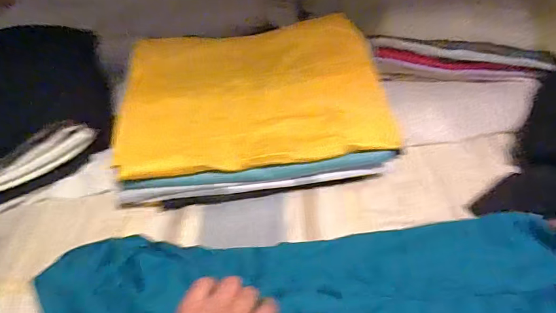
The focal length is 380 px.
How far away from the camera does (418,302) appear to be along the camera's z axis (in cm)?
39.7

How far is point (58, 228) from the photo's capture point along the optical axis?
0.484 metres

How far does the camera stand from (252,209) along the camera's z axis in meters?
0.503

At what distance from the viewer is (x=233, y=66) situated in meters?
0.570

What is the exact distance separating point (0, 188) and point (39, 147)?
0.244 ft

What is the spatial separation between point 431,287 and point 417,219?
0.293 ft

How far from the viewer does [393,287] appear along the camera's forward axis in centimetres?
40.7

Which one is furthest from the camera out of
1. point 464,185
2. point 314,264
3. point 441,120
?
point 441,120

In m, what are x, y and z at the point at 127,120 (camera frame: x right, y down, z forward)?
(-0.198, -0.048, 0.494)

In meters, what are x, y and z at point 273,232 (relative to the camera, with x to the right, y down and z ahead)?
(-0.006, 0.094, 0.467)

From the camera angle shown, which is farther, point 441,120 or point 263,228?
point 441,120

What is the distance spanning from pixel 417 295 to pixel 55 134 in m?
0.477

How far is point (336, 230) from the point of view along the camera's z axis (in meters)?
0.462

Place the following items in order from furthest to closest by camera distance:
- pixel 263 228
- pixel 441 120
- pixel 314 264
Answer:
pixel 441 120 → pixel 263 228 → pixel 314 264

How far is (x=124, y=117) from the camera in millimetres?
495

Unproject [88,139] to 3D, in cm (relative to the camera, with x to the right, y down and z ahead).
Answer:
(-25.7, -2.4, 50.4)

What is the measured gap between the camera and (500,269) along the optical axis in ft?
1.357

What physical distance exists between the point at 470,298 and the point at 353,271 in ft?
0.388

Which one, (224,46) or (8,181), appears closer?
(8,181)

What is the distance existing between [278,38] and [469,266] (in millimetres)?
399

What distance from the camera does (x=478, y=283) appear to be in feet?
1.337

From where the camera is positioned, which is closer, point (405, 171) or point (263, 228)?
point (263, 228)

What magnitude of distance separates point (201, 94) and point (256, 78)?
0.270 ft
